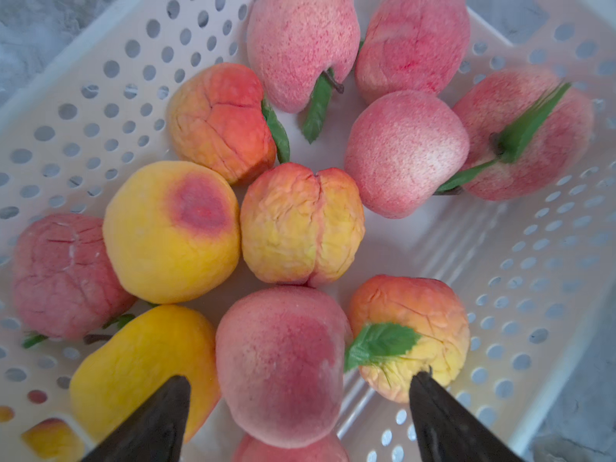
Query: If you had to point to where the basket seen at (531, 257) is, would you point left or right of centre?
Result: Right.
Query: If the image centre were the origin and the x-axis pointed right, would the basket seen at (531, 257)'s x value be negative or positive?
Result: Positive.
